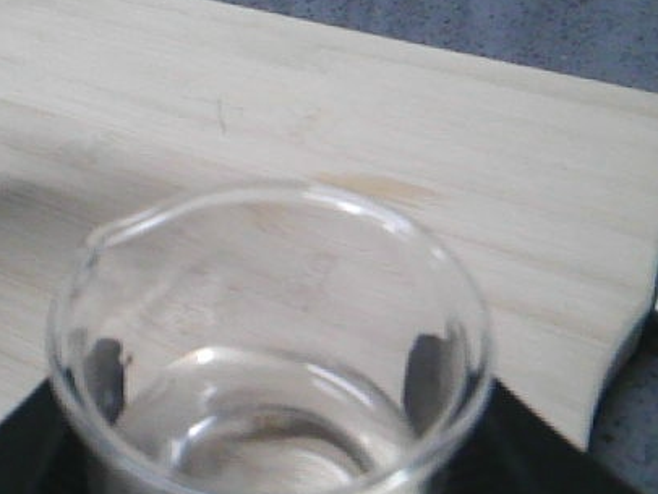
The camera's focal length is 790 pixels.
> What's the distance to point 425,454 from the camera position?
9 centimeters
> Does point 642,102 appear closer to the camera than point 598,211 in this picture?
no
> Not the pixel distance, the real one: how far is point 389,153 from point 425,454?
14 centimeters
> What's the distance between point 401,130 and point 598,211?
6 centimeters
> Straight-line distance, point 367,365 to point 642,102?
16 centimeters
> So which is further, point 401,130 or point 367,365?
point 401,130
